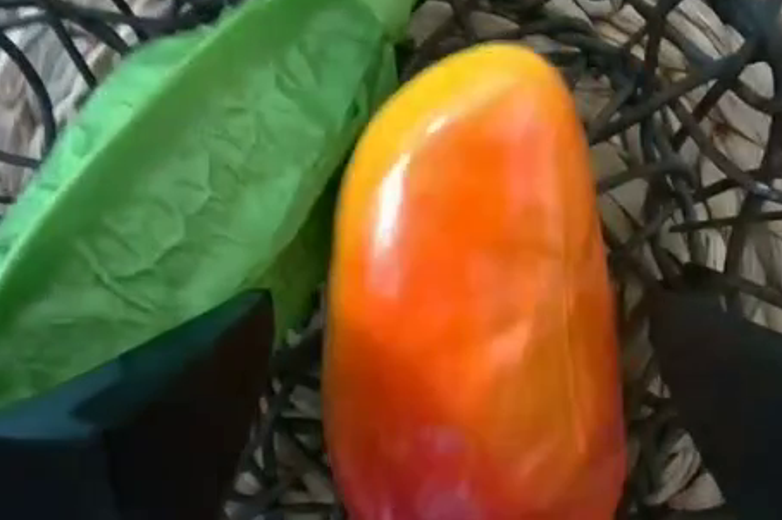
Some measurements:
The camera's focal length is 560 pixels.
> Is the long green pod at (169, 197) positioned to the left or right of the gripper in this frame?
Left.
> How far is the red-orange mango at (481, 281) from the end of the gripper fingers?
Approx. 0.5 inches.
